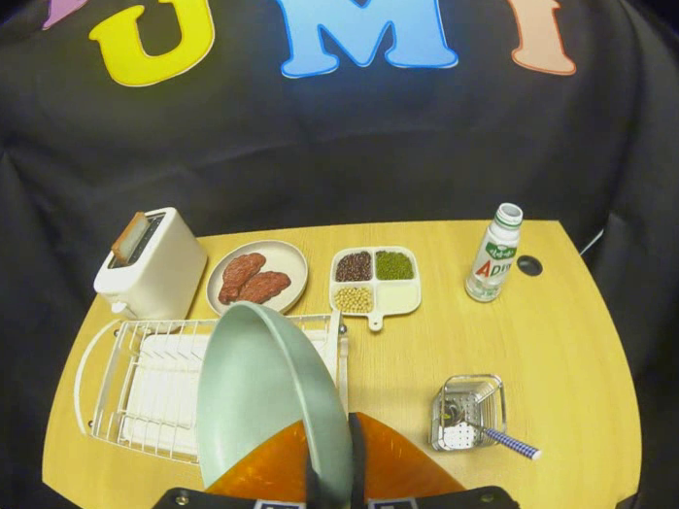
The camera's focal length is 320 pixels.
the light wooden bench at x=534, y=348 distance from viewpoint (m)	0.427
point-to-point distance the pale green round plate at x=262, y=396–the light wooden bench at x=534, y=348 (m)	0.442
camera range to the green label at x=493, y=254 (m)	0.428
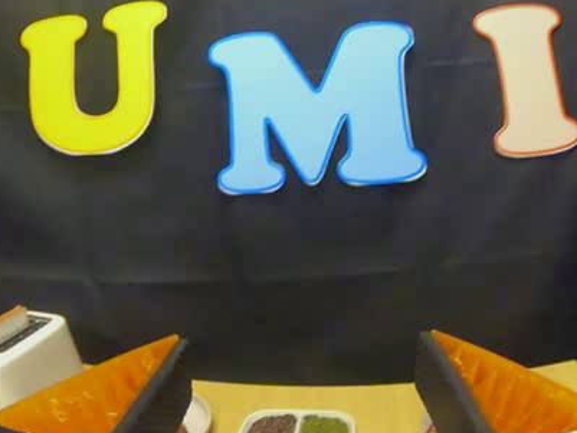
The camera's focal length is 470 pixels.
the white toaster at x=12, y=353 distance from viewpoint (m)	0.535
point-to-point distance the white toaster at x=12, y=353–pixel x=53, y=196 (m)	0.376
camera range to pixel x=456, y=202 (m)	0.755
